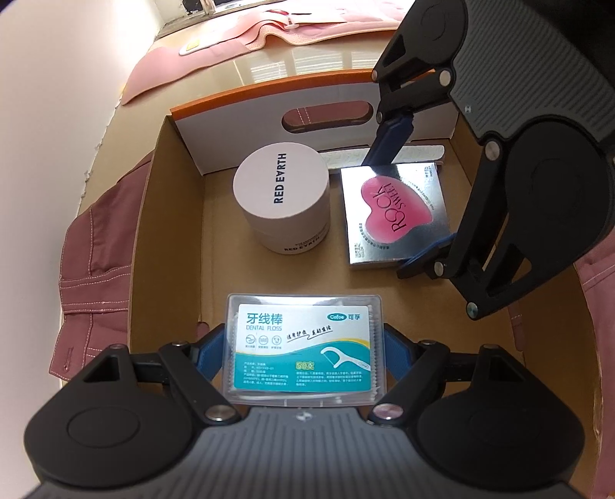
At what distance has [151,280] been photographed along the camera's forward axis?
0.14 meters

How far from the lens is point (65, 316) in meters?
0.19

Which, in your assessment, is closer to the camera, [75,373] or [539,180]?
[539,180]

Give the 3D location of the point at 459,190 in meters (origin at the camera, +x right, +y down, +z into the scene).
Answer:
(0.119, -0.053, 0.196)

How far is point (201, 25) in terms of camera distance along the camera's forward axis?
381 mm

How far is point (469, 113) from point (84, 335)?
286 millimetres

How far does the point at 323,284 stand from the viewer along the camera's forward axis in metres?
0.18

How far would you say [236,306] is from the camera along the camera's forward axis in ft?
0.45

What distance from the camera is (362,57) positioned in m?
0.28

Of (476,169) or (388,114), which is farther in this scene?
(476,169)

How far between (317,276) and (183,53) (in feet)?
1.35

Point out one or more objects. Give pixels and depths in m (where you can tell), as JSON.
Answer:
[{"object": "clear dental floss box", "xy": [303, 349]}, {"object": "cardboard box", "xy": [169, 238], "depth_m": 0.160}, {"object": "silver box", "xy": [396, 215], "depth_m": 0.170}]

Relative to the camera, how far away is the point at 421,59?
101 mm

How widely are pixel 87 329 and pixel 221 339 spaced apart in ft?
0.50

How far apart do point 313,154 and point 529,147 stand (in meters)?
0.12

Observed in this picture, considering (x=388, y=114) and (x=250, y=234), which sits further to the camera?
(x=250, y=234)

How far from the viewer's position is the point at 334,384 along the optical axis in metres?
0.12

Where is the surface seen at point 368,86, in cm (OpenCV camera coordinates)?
(4.3, -11.7, 16.8)
